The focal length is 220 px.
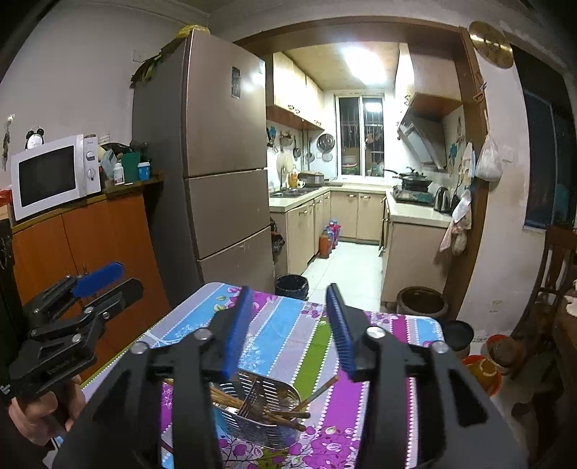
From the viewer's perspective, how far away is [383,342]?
0.07m

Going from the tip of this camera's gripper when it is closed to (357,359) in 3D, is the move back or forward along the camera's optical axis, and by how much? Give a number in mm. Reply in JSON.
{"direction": "back", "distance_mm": 65}

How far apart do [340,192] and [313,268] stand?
117.2cm

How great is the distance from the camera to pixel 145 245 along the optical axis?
0.86 m

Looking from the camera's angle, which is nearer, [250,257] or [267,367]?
[267,367]

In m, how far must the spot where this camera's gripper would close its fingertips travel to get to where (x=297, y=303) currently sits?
0.54

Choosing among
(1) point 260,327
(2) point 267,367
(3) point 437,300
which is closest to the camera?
(2) point 267,367

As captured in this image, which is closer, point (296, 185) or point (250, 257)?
point (250, 257)

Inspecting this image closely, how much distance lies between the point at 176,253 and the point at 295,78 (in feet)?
7.05

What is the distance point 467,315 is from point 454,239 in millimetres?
554

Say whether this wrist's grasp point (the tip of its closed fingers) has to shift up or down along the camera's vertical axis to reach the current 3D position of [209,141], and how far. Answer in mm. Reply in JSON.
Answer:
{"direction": "up", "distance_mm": 441}

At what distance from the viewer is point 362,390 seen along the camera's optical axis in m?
0.34

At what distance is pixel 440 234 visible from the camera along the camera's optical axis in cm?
127.4

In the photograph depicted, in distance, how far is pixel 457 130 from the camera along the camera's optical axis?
3.845 feet

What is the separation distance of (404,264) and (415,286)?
0.19m

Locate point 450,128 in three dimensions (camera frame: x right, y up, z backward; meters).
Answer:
(1.353, 0.928, -1.317)

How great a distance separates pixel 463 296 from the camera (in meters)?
1.06

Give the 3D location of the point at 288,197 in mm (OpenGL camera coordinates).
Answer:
(-12, 410, -2165)

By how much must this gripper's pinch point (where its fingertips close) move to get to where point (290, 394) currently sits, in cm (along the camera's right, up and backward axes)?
(0.1, -17.8, -12.2)

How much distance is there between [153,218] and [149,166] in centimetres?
31.4

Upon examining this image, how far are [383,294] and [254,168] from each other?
1.34 meters

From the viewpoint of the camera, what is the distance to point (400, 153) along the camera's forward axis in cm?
276.1

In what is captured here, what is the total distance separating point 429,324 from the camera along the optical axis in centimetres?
49.0

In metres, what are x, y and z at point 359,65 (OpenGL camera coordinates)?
(0.792, 1.981, -1.856)

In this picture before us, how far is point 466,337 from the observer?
0.95 m

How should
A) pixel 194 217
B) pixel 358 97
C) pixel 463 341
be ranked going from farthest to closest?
pixel 358 97
pixel 463 341
pixel 194 217

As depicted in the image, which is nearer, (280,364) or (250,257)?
(280,364)
